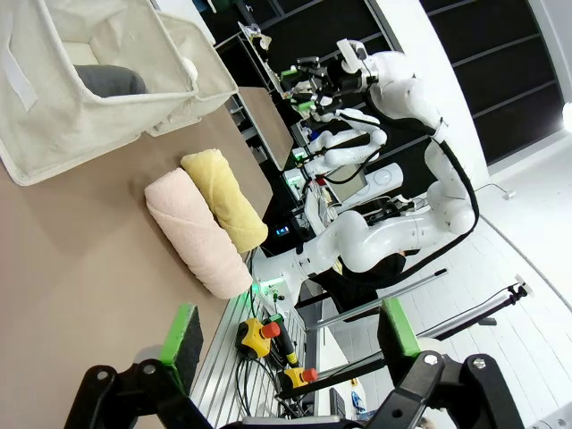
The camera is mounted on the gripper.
Question: i need the depth for the towel at x=177, y=206
a: 0.433 meters b: 2.005 meters c: 0.201 meters d: 0.932 meters
Answer: a

Question: Compute the real length of the towel at x=177, y=206.
a: 0.129 meters b: 0.210 meters
Answer: b

Question: For a two-finger grasp, how wide is the towel at x=177, y=206?
a: 0.050 meters b: 0.025 meters c: 0.072 meters d: 0.035 meters
Answer: c

